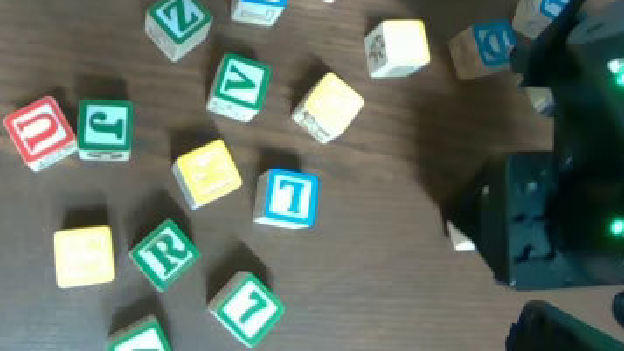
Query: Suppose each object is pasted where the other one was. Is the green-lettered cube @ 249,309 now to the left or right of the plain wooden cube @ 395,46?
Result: Right.
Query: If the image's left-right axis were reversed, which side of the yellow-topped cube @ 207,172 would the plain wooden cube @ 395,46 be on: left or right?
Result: Left.
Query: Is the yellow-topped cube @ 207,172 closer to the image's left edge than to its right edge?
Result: Yes.
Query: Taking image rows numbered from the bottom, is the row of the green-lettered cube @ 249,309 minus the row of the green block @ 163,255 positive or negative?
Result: Negative.
